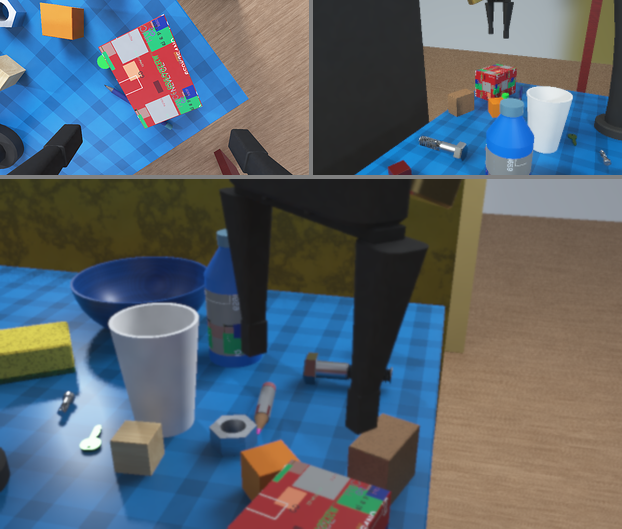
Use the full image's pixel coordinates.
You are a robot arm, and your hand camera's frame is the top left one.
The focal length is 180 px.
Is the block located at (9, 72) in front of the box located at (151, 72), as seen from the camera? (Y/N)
N.
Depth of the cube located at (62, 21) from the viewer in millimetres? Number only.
222
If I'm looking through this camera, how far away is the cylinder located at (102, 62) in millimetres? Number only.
250
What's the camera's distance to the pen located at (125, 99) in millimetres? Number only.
291
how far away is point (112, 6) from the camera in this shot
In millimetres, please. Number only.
250
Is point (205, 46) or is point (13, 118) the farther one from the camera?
point (13, 118)
